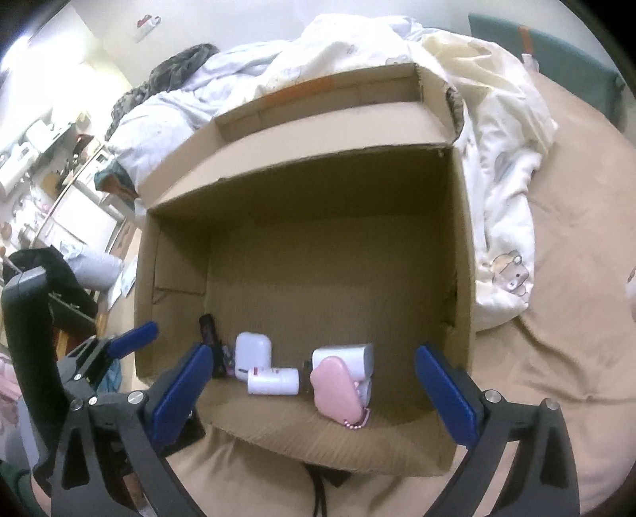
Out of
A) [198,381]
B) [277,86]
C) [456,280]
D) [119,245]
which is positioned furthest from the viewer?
[119,245]

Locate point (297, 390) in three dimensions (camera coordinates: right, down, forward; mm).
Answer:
(-17, 104, 203)

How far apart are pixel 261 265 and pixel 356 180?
14.7 cm

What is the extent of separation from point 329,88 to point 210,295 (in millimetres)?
293

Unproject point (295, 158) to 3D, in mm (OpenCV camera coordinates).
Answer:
(-13, -72, 137)

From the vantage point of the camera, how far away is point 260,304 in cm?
25.3

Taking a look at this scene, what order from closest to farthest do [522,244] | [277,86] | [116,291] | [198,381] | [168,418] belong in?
[168,418] → [198,381] → [522,244] → [277,86] → [116,291]

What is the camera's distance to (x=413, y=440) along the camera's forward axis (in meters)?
0.125

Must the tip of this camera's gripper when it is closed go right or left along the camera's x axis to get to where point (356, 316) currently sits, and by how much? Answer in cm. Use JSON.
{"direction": "right", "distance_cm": 3.5}

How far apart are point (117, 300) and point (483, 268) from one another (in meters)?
1.937

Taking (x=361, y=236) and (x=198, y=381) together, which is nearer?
(x=198, y=381)

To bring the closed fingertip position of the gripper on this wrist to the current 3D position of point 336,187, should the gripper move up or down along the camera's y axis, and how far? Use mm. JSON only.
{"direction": "up", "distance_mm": 99}

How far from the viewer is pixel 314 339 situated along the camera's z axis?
223mm

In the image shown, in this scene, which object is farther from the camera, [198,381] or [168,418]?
[198,381]

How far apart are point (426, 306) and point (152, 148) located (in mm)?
552

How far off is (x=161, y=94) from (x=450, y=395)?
0.792 m

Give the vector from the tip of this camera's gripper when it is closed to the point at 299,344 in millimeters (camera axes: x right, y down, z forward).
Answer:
(-17, 30, 99)

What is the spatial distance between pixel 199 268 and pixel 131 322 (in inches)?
50.77

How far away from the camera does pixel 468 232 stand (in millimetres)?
96

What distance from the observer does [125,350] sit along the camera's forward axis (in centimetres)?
15.1

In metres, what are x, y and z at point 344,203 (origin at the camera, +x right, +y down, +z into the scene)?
(0.023, -0.060, 0.193)

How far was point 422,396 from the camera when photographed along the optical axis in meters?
0.174

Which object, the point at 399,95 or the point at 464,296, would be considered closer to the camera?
the point at 464,296

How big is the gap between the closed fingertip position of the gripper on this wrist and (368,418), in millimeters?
92

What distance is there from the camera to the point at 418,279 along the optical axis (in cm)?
19.4

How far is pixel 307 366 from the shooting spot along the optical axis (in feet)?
0.724

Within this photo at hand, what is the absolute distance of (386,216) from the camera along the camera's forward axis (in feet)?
0.694
